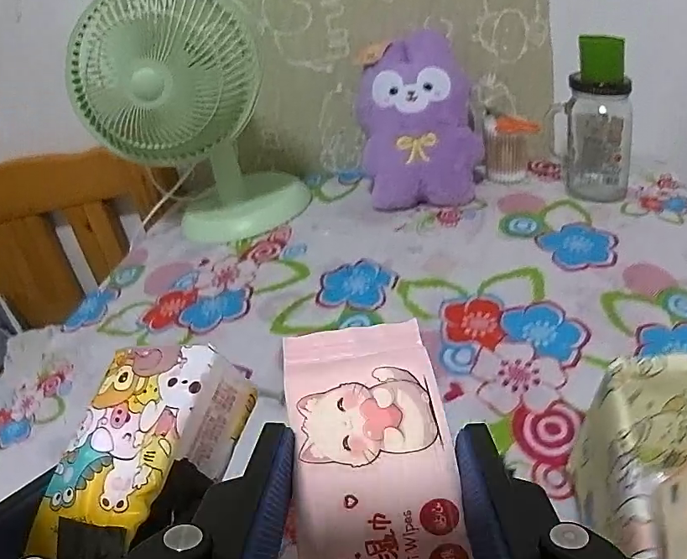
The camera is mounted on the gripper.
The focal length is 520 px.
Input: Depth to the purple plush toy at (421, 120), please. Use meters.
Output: 0.56 metres
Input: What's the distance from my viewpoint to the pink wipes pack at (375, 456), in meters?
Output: 0.12 metres
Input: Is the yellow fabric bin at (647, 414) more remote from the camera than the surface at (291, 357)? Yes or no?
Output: yes
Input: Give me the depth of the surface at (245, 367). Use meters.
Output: 0.41 metres
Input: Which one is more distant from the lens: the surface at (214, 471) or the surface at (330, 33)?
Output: the surface at (330, 33)
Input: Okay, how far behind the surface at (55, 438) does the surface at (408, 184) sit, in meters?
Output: 0.20 metres
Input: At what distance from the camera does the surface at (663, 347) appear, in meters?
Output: 0.33 metres
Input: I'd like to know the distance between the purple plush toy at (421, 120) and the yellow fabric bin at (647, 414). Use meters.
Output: 0.43 metres
